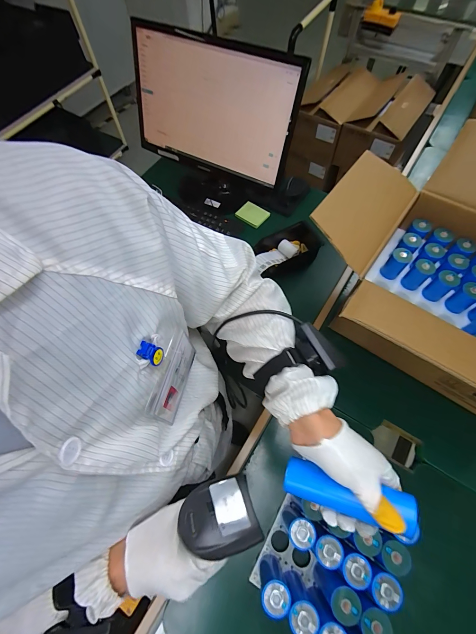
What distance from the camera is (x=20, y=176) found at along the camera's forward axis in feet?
0.607

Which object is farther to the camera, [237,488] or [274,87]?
[274,87]

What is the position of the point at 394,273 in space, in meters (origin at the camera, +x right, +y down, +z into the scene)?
(0.321, -0.088, 0.595)

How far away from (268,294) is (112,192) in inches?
8.90

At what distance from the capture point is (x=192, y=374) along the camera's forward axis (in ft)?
1.336

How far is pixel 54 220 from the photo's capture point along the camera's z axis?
0.625 feet

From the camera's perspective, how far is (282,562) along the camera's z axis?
18.85 inches

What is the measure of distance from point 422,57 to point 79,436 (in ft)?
7.331

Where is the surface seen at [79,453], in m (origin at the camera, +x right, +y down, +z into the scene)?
(-0.123, 0.107, 0.223)

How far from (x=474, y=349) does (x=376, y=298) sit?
0.160 meters

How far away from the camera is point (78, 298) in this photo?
0.202 metres

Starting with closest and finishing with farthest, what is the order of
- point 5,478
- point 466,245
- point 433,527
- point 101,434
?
point 5,478, point 101,434, point 433,527, point 466,245

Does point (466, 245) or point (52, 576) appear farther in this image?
point (466, 245)

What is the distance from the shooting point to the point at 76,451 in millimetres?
215

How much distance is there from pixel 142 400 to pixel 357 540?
1.234 ft

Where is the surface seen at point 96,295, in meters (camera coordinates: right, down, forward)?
(-0.104, -0.015, 0.211)

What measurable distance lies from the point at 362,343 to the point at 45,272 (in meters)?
0.608

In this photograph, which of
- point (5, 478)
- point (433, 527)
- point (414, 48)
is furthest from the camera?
point (414, 48)

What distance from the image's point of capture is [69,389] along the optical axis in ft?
0.649

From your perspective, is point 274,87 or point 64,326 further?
point 274,87

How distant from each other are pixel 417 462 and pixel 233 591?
40.9 centimetres

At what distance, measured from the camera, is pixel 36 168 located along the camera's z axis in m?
0.191

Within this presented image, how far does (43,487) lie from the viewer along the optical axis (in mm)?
205
